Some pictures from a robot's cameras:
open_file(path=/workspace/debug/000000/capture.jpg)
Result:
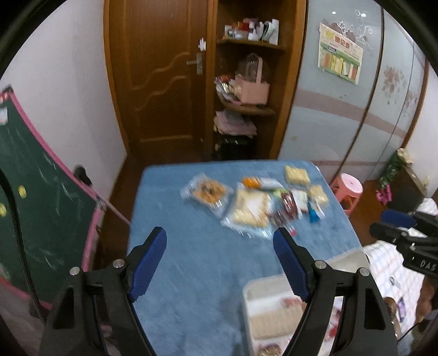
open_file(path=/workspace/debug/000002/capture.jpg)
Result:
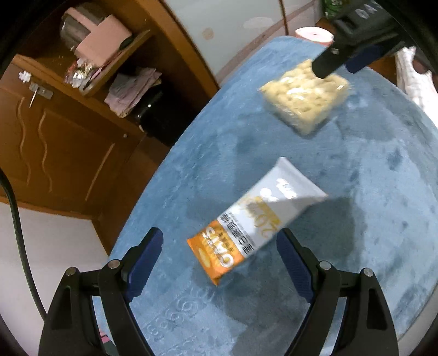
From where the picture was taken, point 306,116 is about 0.12 m away.
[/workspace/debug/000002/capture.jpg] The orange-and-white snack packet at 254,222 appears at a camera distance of 0.13 m.
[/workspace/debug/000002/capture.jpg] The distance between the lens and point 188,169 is 0.19 m.
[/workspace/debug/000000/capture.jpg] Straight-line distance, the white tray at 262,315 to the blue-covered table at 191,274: 0.18 m.
